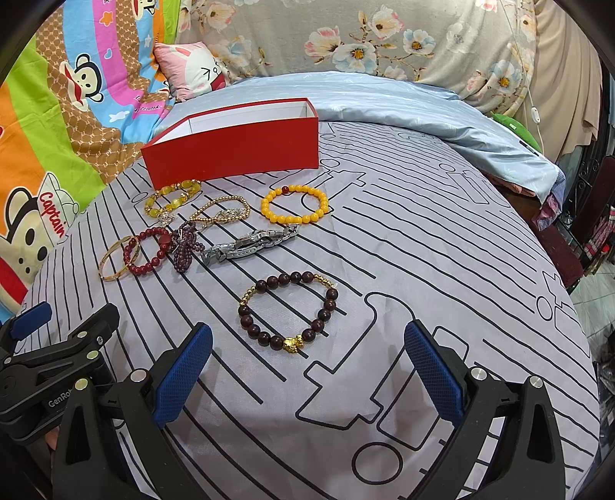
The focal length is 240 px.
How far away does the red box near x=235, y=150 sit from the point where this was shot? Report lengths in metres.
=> 0.246 metres
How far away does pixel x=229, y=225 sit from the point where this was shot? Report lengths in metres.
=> 0.209 metres
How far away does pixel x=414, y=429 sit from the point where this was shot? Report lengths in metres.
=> 0.092 metres
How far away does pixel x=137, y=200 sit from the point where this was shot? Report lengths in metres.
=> 0.256 metres
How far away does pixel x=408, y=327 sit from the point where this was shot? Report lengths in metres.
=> 0.108 metres
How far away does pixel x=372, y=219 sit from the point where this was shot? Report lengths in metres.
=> 0.207 metres
